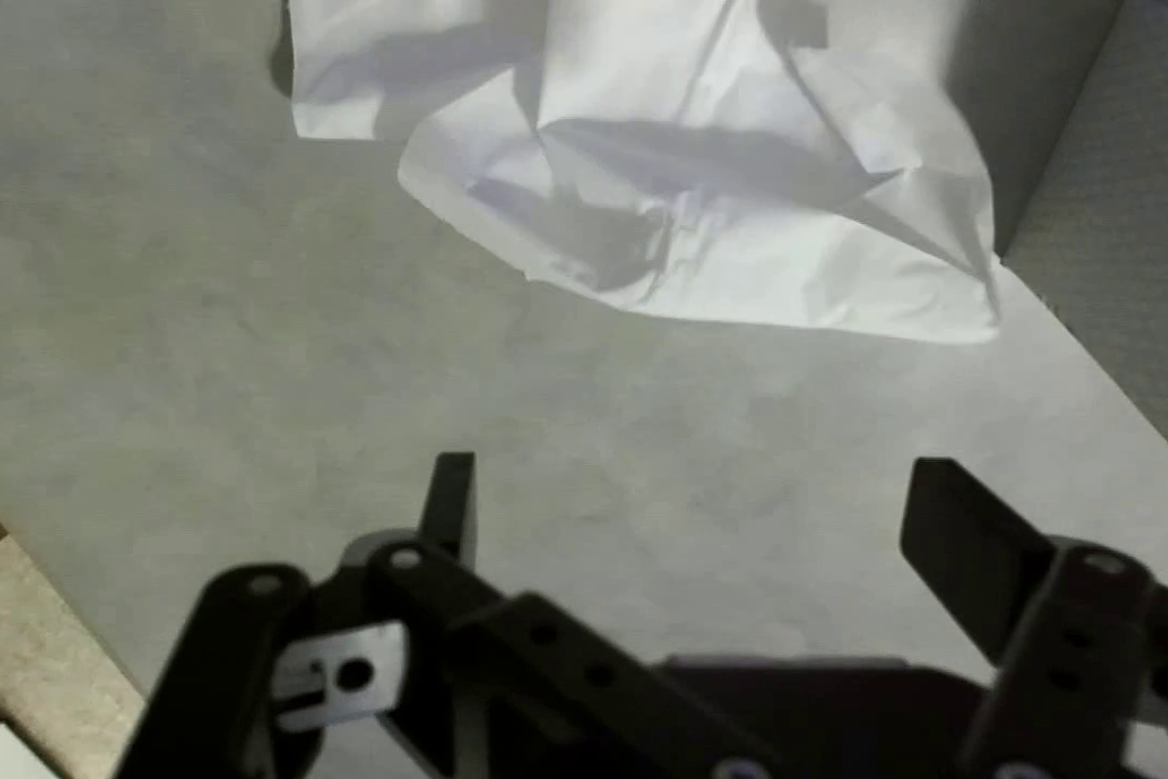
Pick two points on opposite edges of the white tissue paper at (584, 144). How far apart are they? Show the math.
Actual size ≈ 27.9 cm
Opposite edges: (294, 118), (988, 181)
Size in pixels = √((988 - 294)² + (181 - 118)²) = 697 px
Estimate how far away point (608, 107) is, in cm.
25.7
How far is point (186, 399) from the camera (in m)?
0.42
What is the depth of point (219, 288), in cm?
37.4
